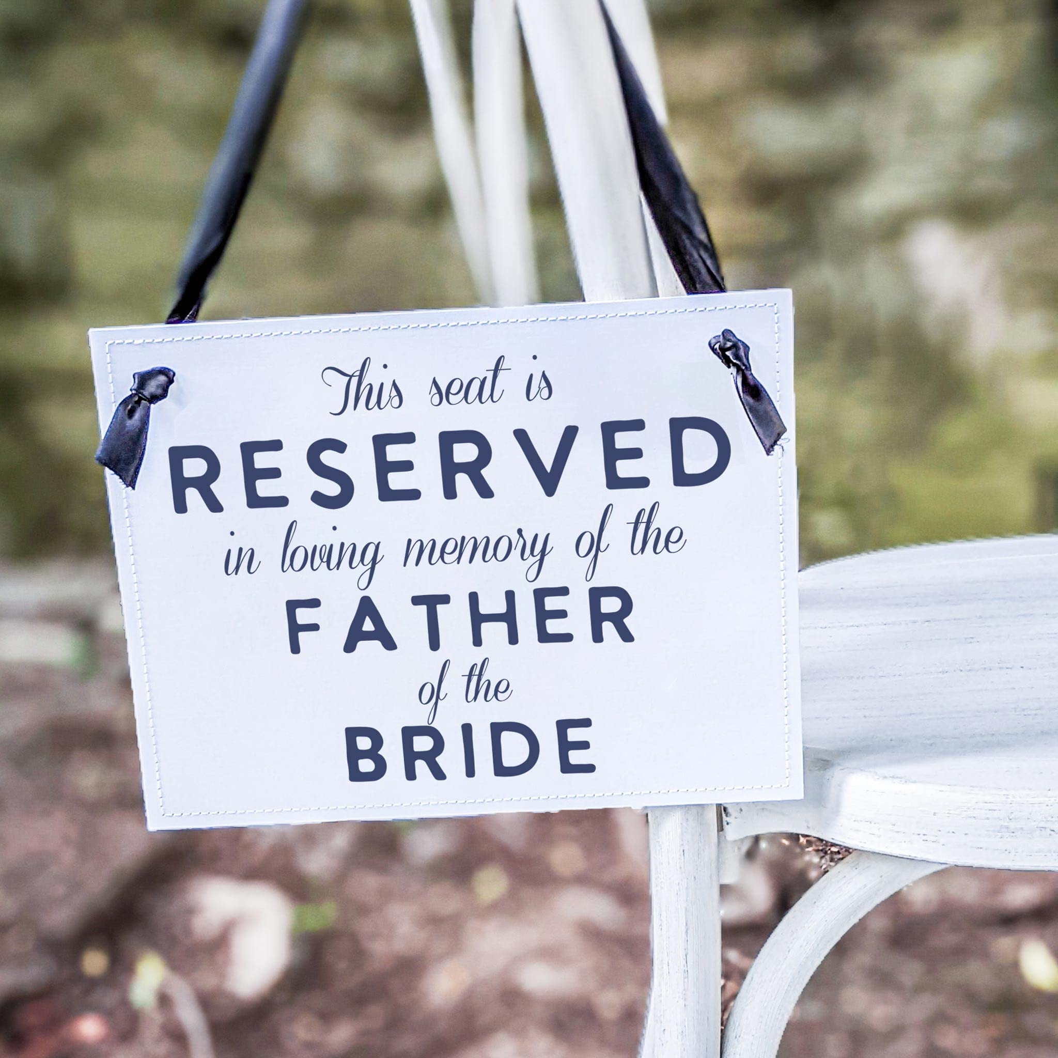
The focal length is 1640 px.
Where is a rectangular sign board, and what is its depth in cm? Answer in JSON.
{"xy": [461, 561], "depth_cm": 68.2}
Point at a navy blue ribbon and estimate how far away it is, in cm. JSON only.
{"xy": [686, 235], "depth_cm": 65.9}
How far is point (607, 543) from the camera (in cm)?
67.8
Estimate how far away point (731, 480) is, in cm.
66.9
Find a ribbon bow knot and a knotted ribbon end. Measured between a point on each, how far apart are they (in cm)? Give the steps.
Ribbon bow knot: at (749, 388), depth ≈ 65.3 cm
Knotted ribbon end: at (134, 424), depth ≈ 66.6 cm
Difference in the image plane ≈ 24.9 cm
Depth difference = 66.6 - 65.3 = 1.3 cm
Total distance = √(difference in the image plane² + depth difference²) = √(24.9² + 1.3²) = 24.9 cm
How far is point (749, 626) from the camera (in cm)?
68.3
